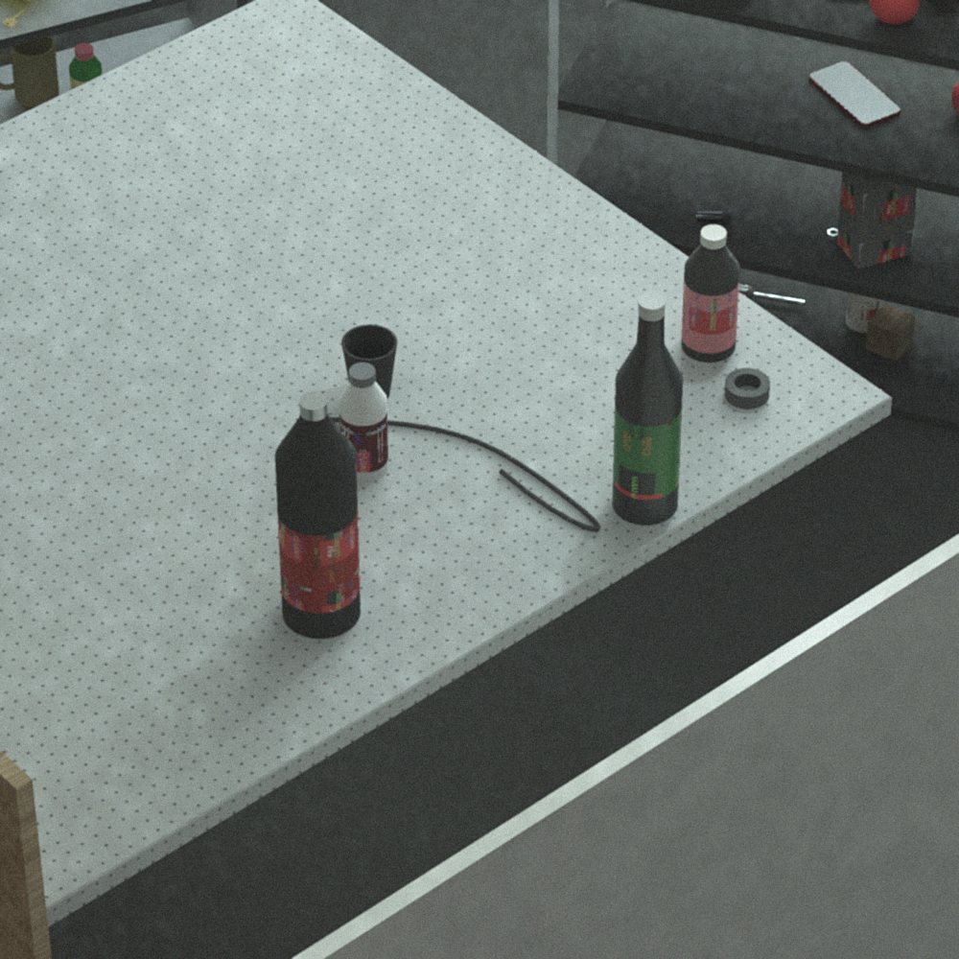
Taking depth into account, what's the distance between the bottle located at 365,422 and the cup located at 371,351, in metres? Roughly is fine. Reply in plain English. Around 0.2 m, point to point.
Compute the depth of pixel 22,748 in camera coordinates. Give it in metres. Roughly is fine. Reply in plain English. 4.4 m, roughly.
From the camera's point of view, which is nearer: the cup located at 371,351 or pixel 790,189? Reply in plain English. The cup located at 371,351 sits closer.
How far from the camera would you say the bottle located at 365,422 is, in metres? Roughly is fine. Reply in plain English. Around 4.6 m.
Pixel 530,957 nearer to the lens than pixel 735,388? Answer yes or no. Yes.
